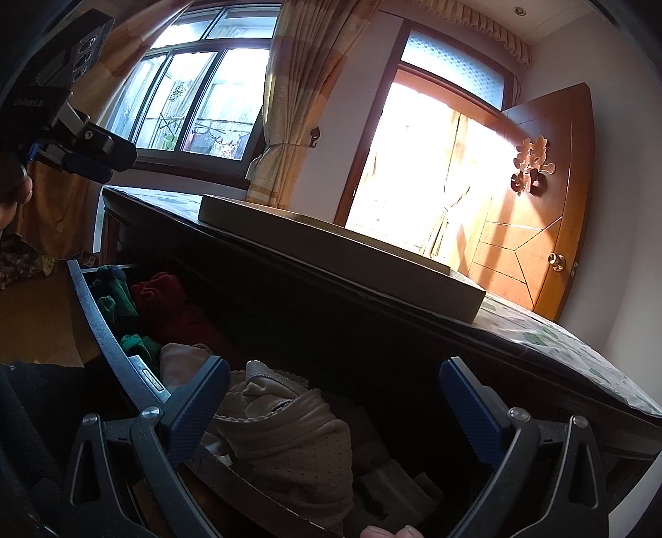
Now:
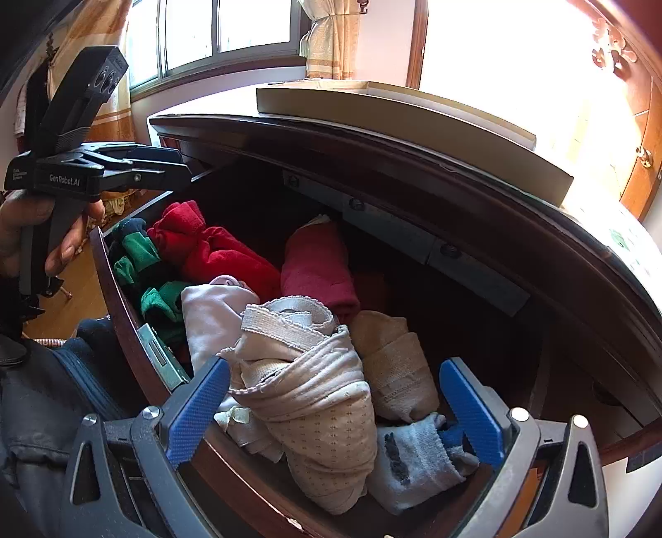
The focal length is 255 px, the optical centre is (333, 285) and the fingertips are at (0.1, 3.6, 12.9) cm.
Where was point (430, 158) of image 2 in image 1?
[349, 287]
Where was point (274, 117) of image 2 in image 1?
[210, 228]
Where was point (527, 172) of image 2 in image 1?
[440, 296]
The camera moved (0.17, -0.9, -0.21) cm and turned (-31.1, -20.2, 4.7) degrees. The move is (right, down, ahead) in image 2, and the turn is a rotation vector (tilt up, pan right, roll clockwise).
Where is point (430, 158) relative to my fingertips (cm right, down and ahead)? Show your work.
Same point in image 1: (349, 287)
Lens distortion: too large to triangulate
Depth ≈ 14.3 cm
Right of the camera ≈ 6.3 cm
Down from the camera ≈ -8.3 cm
From the fingertips = (right, down, depth) - fingertips = (6.3, -8.3, 14.3) - (0.1, 3.6, 12.9) = (6.2, -11.9, 1.4) cm
Between the fingers? no
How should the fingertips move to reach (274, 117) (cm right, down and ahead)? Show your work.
Same point in image 1: (210, 228)
Lens distortion: too large to triangulate
Depth ≈ 20.3 cm
Right of the camera ≈ -5.8 cm
Down from the camera ≈ -16.2 cm
From the fingertips = (right, down, depth) - fingertips = (-5.8, -16.2, 20.3) - (0.1, 3.6, 12.9) = (-5.9, -19.8, 7.4) cm
Between the fingers? no
